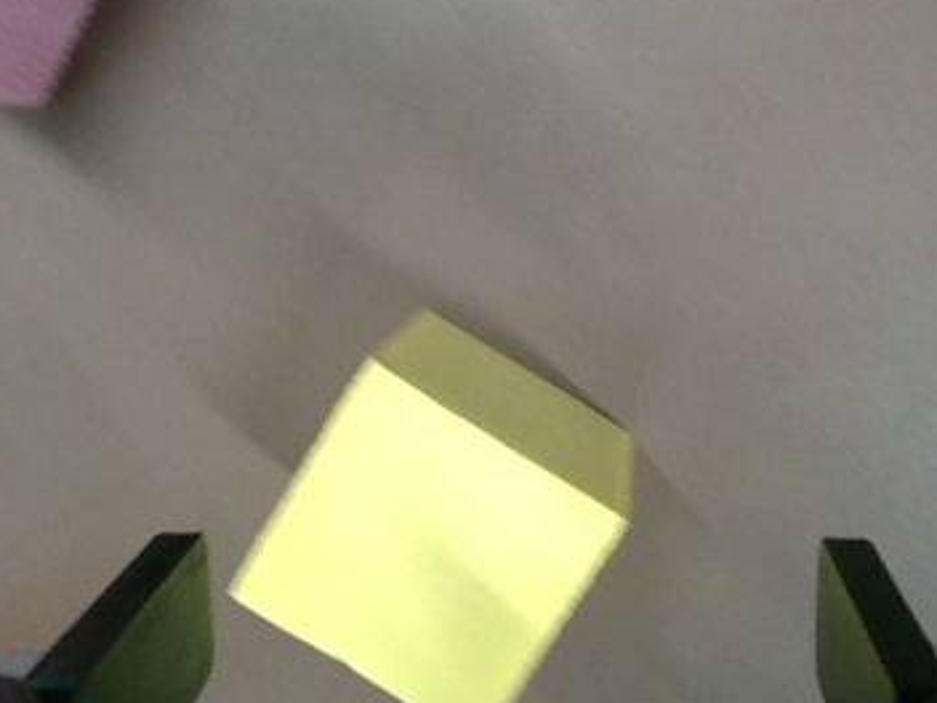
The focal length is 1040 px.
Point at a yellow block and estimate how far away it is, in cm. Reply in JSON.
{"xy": [429, 544], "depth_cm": 21.3}
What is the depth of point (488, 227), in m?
0.269
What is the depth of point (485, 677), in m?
0.215
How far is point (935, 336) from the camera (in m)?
0.264
